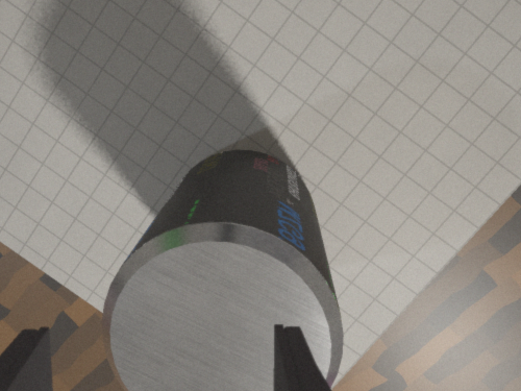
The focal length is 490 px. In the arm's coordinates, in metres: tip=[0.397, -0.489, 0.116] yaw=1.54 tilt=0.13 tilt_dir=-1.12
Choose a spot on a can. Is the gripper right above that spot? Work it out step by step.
Can: at (223, 285)
Going straight down, the gripper lands at: (206, 239)
Gap right in the image ≈ 0.004 m
Gap up in the image ≈ -0.014 m
Image right, in the arm's axes = (cos(yaw), sin(yaw)) = (cos(1.54), sin(1.54)) = (0.031, 1.000)
Image up, in the arm's axes = (-sin(yaw), cos(yaw)) = (-1.000, 0.031)
Move = gap right · image right + gap up · image up = 0.004 · (0.031, 1.000) + (-0.014) · (-1.000, 0.031) = (0.014, 0.004) m
Goal = tip + move = (0.397, -0.489) + (0.014, 0.004) = (0.411, -0.485) m
Distance to move = √(0.014² + 0.004²) = 0.015 m
Lined up (within 0.02 m)? 0.015 < 0.02, so yes
